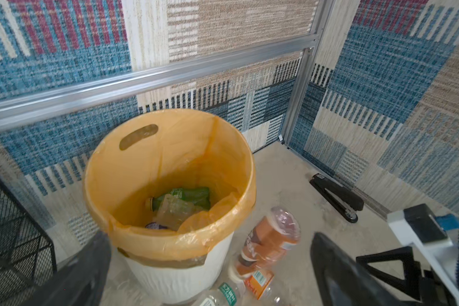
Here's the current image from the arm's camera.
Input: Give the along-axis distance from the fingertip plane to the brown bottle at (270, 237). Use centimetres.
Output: 16.5 cm
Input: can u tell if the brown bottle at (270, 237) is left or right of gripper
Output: right
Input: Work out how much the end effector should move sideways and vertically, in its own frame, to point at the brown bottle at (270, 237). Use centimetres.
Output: right 10.2 cm, then down 22.6 cm
